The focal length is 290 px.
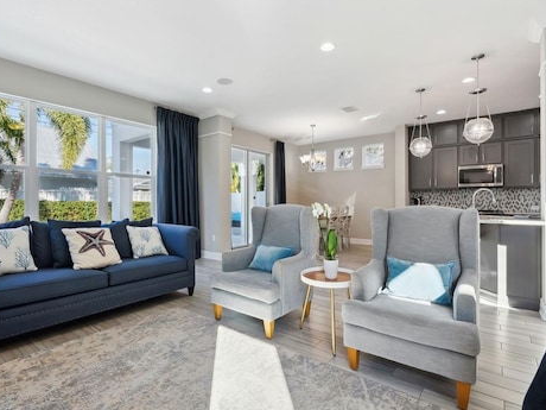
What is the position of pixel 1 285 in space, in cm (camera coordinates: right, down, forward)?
(-202, 60, 234)

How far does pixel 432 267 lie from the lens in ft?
6.57

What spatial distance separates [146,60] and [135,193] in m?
2.27

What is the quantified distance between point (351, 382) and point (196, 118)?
17.0ft

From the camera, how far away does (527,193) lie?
5.37m

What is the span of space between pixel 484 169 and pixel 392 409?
558cm

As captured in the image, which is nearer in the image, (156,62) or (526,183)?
(156,62)

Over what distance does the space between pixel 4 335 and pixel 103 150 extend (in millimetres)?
2957

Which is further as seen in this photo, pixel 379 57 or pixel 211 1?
pixel 379 57

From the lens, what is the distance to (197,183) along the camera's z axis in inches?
226

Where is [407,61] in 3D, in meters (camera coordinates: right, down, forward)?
(1.64, -1.73, 3.39)

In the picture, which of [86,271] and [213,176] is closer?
[86,271]

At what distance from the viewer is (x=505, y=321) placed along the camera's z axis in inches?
103

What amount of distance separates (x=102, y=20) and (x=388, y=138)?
6.09 m

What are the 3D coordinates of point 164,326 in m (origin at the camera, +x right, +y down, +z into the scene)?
(-0.96, 1.09, 2.71)

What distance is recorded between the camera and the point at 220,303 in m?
2.71

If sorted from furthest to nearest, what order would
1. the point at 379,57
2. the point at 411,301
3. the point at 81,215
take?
the point at 81,215 → the point at 379,57 → the point at 411,301

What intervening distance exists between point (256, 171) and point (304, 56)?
431cm

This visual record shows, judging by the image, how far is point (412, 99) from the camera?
4.67m

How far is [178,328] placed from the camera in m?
2.65

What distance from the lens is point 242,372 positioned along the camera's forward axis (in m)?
1.94

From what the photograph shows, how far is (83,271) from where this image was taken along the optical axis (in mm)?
2804

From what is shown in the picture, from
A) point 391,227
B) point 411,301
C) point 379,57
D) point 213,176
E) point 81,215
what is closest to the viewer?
point 411,301
